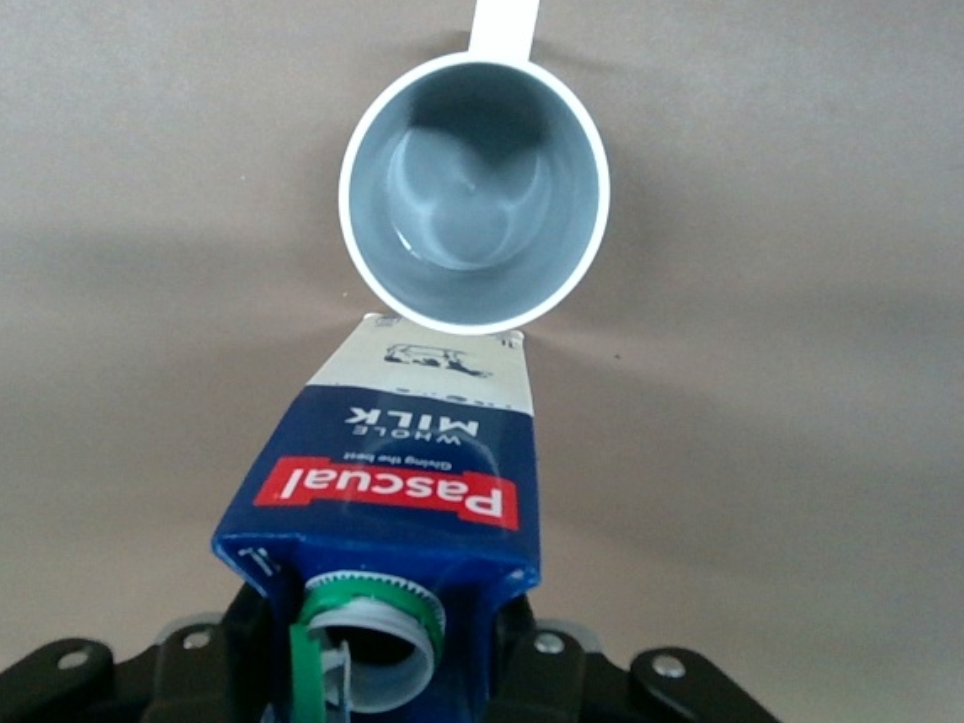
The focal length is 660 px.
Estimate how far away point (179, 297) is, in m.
0.31
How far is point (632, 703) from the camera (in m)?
0.11
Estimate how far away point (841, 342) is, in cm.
29.6
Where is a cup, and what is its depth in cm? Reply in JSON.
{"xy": [476, 174], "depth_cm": 27.7}
